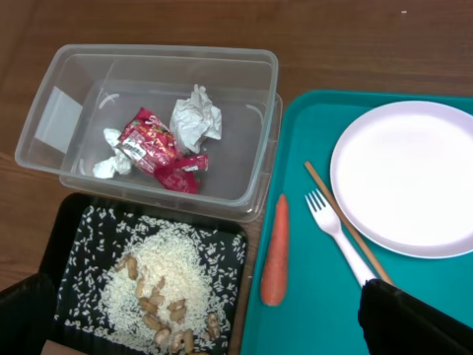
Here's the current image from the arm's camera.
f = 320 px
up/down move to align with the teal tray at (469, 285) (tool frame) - Down 17.4 centimeters.
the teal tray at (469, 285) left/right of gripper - Right.
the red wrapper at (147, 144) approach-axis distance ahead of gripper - 32.9 centimeters.
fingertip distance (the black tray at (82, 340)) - 40.5 centimeters.
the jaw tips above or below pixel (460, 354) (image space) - Above.
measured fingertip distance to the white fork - 31.9 centimeters.
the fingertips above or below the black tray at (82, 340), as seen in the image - Above.
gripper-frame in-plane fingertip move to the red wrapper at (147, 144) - Left 8.2 centimeters / down 7.4 centimeters.
